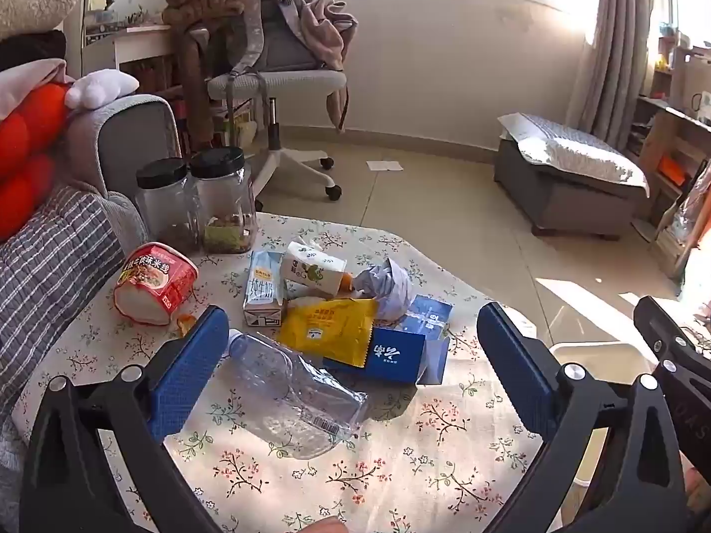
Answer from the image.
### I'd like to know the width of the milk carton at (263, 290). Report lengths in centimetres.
5.1 cm

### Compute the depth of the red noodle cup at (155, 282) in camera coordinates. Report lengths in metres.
The depth is 0.329 m.

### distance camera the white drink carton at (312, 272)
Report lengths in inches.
About 15.1 in.

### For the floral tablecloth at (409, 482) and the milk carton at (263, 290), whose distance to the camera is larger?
The milk carton is further away.

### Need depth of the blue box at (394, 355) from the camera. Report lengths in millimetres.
About 296 mm from the camera.

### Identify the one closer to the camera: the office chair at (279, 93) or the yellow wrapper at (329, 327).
That would be the yellow wrapper.

